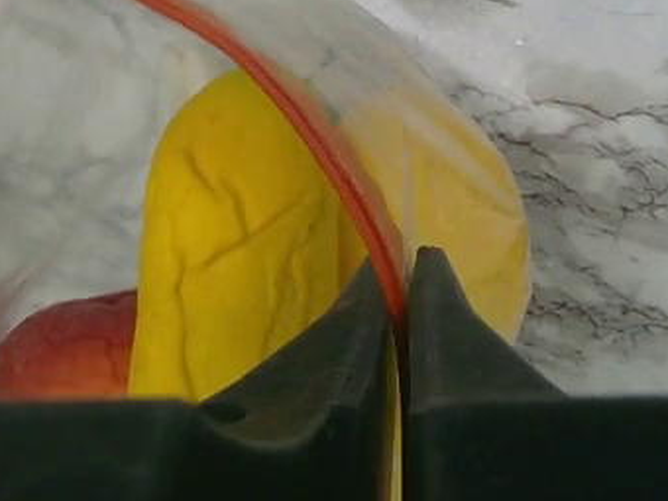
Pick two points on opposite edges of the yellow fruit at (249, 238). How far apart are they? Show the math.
True span ≈ 4.4 cm
Edge pixels: (144, 230), (336, 246)
Span in the image = √((336 − 144)² + (246 − 230)²) = 193 px
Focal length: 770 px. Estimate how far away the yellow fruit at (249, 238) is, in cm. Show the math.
Depth = focal length × true span ÷ span in the image = 770 × 4.4 ÷ 193 = 17.6 cm
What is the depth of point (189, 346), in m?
0.166
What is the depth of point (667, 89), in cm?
33.7
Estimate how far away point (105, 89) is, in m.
0.406
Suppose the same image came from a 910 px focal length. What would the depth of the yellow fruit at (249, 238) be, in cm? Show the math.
Depth = focal length × true span ÷ span in the image = 910 × 4.4 ÷ 193 = 20.7 cm
